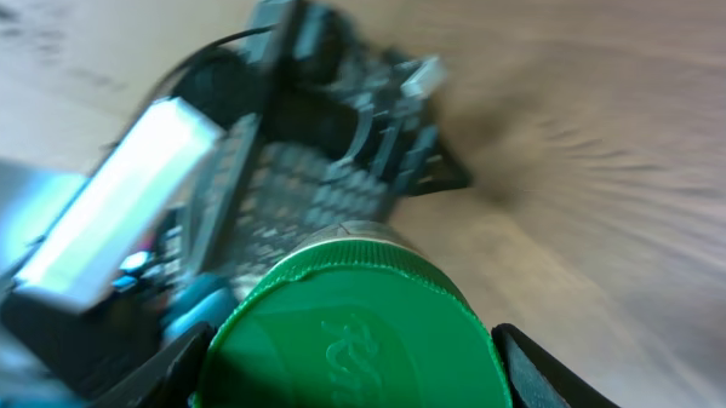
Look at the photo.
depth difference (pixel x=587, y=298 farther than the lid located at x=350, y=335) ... 28 centimetres
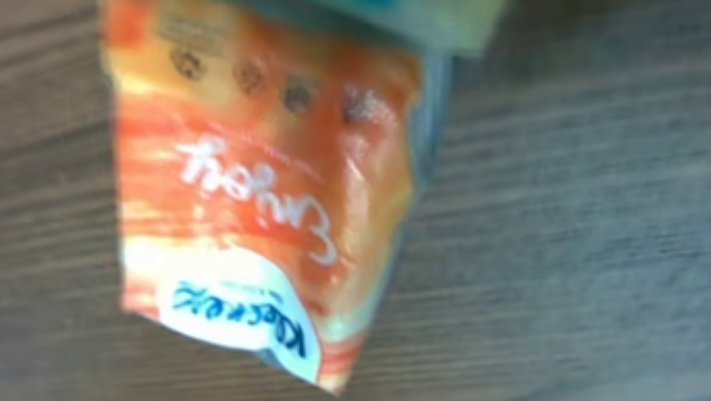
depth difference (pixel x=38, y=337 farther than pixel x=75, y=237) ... 3 centimetres
